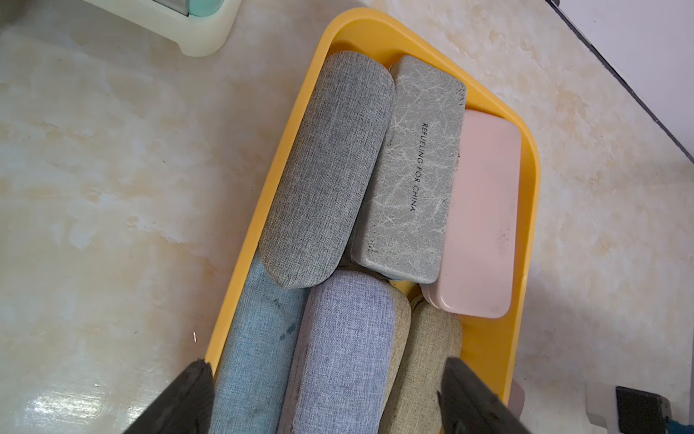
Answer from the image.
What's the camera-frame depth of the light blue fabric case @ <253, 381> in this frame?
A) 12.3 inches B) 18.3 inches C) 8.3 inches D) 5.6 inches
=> C
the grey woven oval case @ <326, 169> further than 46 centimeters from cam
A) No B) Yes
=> A
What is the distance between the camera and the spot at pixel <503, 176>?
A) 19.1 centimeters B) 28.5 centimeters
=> B
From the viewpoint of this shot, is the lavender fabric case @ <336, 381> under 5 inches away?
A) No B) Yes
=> A
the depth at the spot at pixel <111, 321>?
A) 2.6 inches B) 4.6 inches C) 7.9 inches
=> C
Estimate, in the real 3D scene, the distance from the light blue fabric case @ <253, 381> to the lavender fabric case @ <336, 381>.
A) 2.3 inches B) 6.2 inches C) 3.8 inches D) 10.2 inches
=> A
